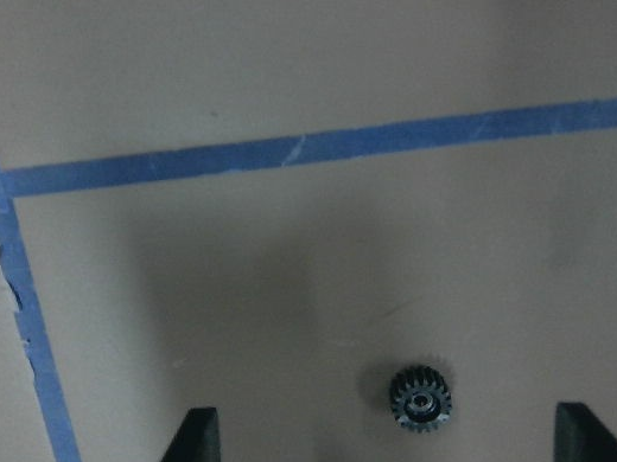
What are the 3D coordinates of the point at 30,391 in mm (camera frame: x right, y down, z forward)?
(-104, 60, 214)

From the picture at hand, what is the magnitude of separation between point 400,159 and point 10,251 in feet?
0.459

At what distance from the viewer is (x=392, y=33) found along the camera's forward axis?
17.3 cm

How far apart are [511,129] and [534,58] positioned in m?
0.023

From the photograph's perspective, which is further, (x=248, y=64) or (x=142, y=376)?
(x=142, y=376)

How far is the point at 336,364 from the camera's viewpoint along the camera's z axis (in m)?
0.205

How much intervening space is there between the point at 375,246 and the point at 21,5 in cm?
13.8

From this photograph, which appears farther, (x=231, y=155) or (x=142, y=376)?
(x=142, y=376)

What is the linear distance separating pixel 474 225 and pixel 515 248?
0.017 metres

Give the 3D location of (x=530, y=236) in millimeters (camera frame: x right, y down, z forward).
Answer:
(78, 2, 188)

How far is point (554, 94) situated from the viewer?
0.175m

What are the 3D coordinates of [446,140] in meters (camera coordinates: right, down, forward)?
(0.046, -0.030, 0.181)

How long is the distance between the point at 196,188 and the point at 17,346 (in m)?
0.091

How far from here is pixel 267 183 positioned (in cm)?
18.8

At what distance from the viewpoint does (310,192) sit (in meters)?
0.188

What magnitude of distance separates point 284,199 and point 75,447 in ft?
0.422

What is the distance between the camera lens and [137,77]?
0.594 feet

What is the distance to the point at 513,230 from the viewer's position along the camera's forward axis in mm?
188

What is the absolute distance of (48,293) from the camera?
0.665 feet

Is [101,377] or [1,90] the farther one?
[101,377]

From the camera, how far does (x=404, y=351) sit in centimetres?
20.2
